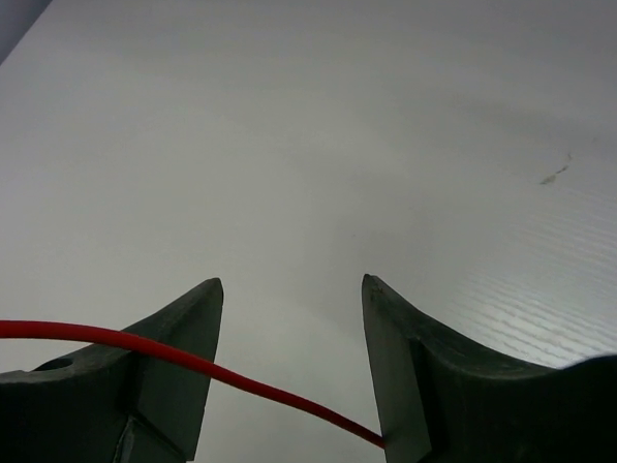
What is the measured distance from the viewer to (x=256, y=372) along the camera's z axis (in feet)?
0.85

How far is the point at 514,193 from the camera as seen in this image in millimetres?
248

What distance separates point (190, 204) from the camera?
33.0cm

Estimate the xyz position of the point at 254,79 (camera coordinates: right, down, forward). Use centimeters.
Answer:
(-4.8, -13.5, 36.1)

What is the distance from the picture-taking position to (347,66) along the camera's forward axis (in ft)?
1.09

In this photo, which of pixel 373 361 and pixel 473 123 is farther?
pixel 473 123

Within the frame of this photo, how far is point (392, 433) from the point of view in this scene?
0.10m

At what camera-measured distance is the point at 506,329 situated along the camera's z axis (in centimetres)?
22.1

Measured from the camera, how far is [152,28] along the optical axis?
0.45m

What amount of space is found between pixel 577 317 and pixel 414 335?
0.17 meters

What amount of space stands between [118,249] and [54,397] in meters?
0.31

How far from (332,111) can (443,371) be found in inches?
10.99

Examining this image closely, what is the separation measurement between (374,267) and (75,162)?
32.1cm

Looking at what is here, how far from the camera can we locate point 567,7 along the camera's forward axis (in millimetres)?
284

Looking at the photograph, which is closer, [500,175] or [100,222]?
[500,175]

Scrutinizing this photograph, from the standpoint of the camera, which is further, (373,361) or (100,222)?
(100,222)

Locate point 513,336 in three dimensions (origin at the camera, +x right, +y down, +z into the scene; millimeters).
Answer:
(110, 57, 219)
